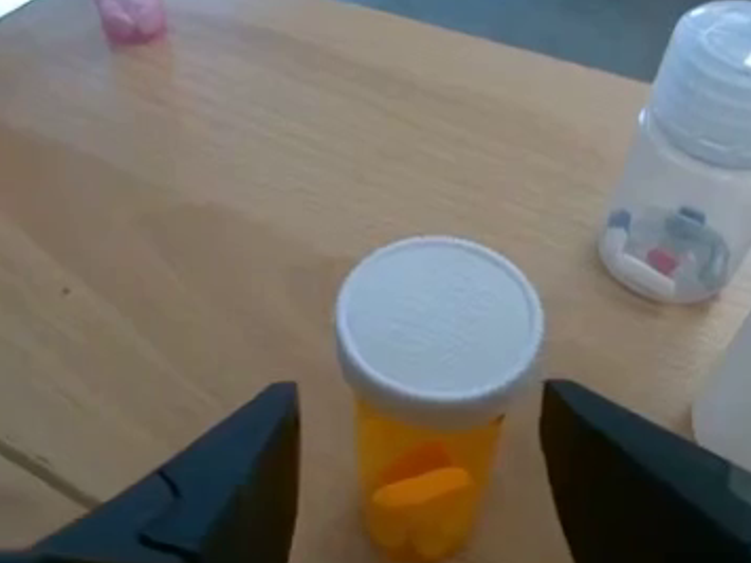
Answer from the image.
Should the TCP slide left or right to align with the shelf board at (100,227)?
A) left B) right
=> A
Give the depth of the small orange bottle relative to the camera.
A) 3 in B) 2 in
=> A
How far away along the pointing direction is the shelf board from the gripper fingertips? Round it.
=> 3 in
